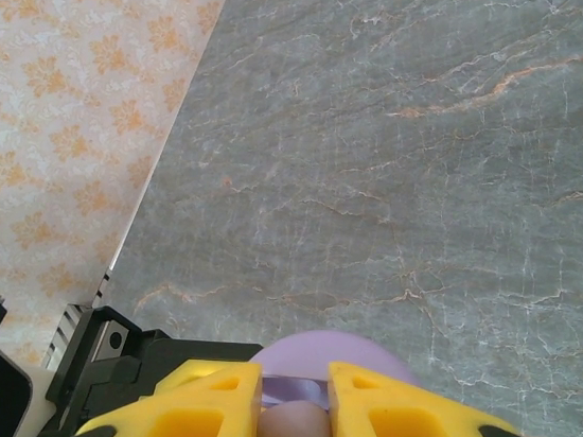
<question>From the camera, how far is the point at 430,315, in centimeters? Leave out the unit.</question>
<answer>31.6</answer>
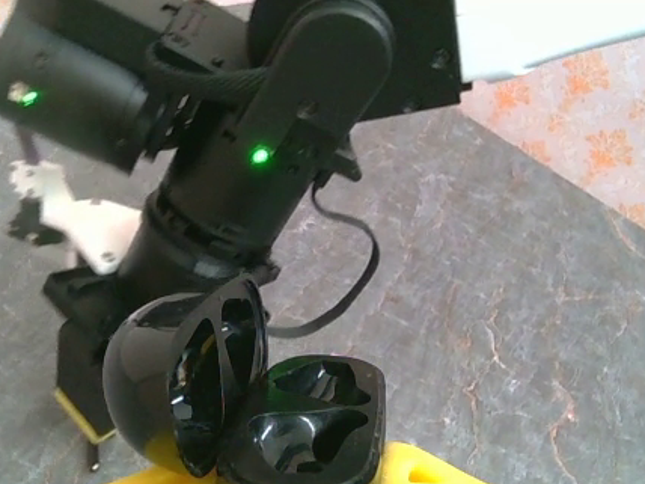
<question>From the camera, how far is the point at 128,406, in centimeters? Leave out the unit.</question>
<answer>6.8</answer>
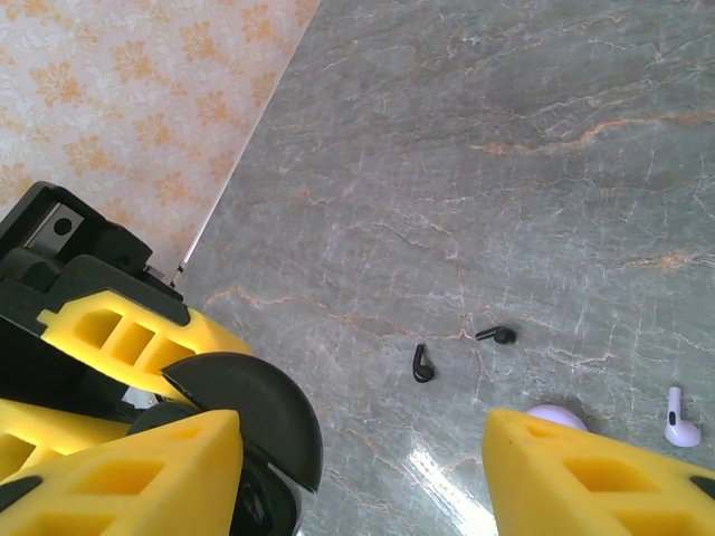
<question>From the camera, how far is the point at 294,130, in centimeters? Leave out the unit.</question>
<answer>57.6</answer>
